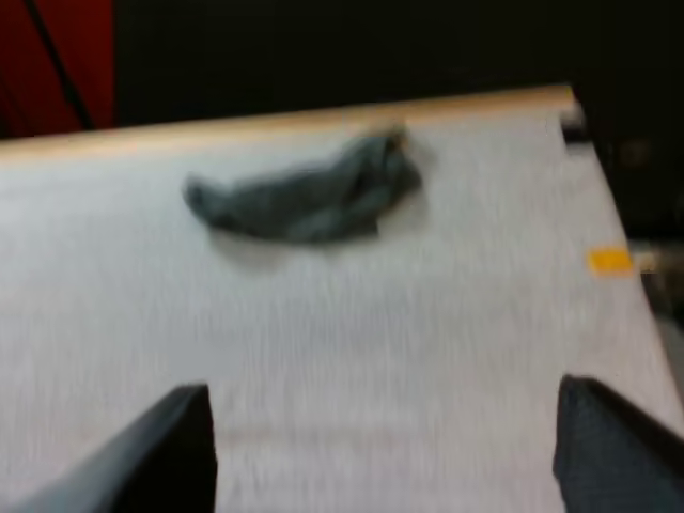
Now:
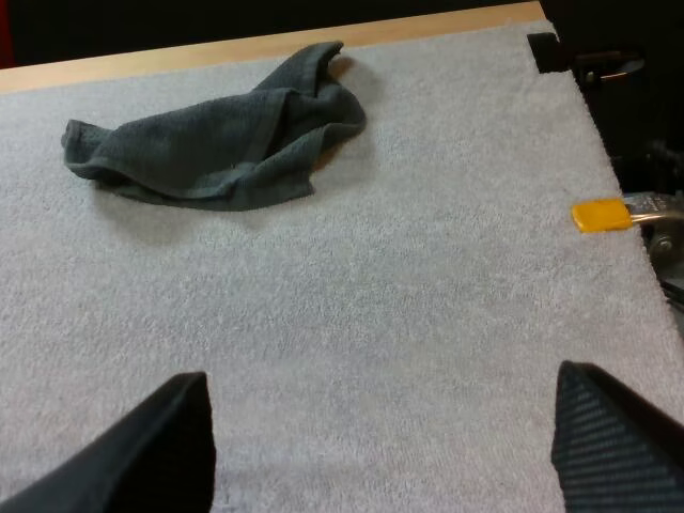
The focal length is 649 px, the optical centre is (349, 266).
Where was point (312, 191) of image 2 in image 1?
[379, 236]
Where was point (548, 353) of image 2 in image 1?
[560, 359]
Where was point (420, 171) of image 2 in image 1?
[466, 223]
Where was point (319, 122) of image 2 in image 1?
[386, 185]
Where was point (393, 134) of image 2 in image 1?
[445, 194]
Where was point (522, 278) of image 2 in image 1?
[542, 305]
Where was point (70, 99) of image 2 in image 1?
[188, 161]
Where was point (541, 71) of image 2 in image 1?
[567, 148]
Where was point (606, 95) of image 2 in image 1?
[622, 169]
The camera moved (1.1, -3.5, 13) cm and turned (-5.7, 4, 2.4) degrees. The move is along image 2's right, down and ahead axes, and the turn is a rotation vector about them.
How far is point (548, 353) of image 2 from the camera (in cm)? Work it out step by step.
Same point in image 1: (560, 359)
Lens distortion: small
Without the rotation = (560, 359) rotated by (5.7, -4, -2.4) degrees = (512, 285)
Disparity in y = 285 − 353 = -68 px
Pixels from centre = 285 − 266 = 19 px
Depth = (focal length × move down − pixels from centre × move ahead) ÷ disparity = (649 × (-3.5) − 19 × 13) ÷ (-68) = (-2271.5 − 247) ÷ (-68) = -2518.5 ÷ (-68) = 37.0 cm
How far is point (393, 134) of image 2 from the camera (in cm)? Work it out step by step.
Same point in image 1: (445, 194)
Lens distortion: small
Without the rotation = (445, 194) rotated by (5.7, -4, -2.4) degrees = (396, 125)
Disparity in y = 125 − 134 = -9 px, too small to triangulate
Depth by eye ≈ 53.4 cm
